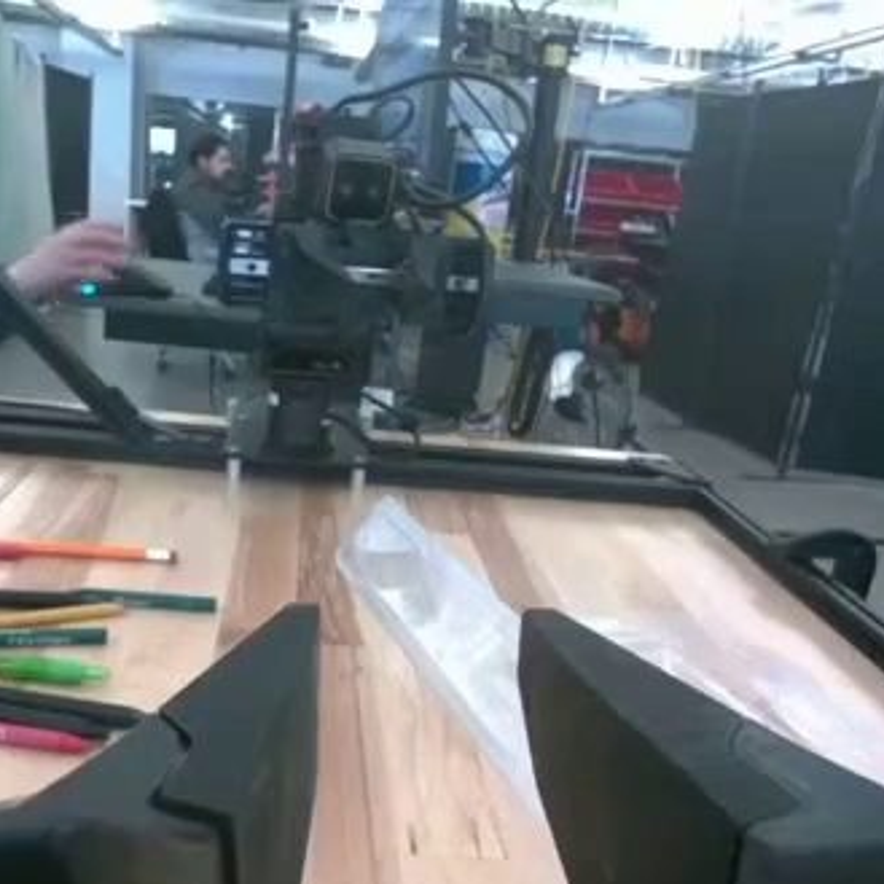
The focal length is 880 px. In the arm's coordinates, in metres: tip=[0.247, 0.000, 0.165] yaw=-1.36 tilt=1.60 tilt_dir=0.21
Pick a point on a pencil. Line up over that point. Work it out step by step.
Pencil: pixel (25, 619)
Going straight down, the gripper lands: below the image
Gap right in the image ≈ -0.159 m
Gap up in the image ≈ 0.335 m
Image right, in the arm's axes = (cos(yaw), sin(yaw)) = (cos(-1.36), sin(-1.36)) = (0.209, -0.978)
Image up, in the arm's axes = (-sin(yaw), cos(yaw)) = (0.978, 0.209)
Move = gap right × image right + gap up × image up = -0.159 × (0.209, -0.978) + 0.335 × (0.978, 0.209) = (0.294, 0.226) m
New position = tip + move = (0.247, 0.000) + (0.294, 0.226) = (0.541, 0.226) m
Distance to move = √(0.294² + 0.226²) = 0.371 m
Lined up already (within 0.02 m)? 0.371 ≥ 0.02, so no
